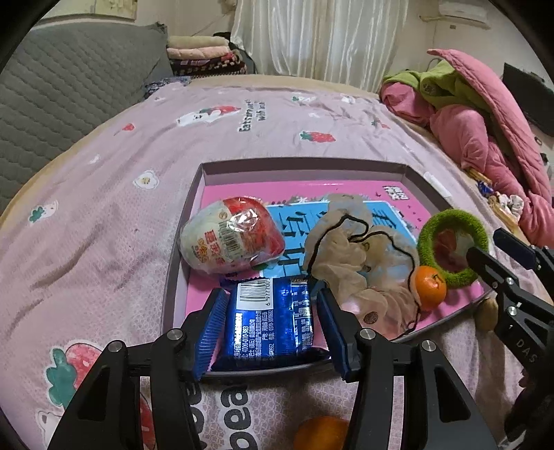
**If depth is the z coordinate along the optical axis, pointing away from the lens, is the depth of the pink book lower than that of the blue packet located at <270, 322>?**
No

**If I put my fingers on the right side of the orange located at <429, 287>, from the camera's view, are they between the orange located at <429, 287> and the blue packet located at <270, 322>?**
No

**If only the right half of the picture were kept, would the orange located at <429, 287> be cropped out?**
No

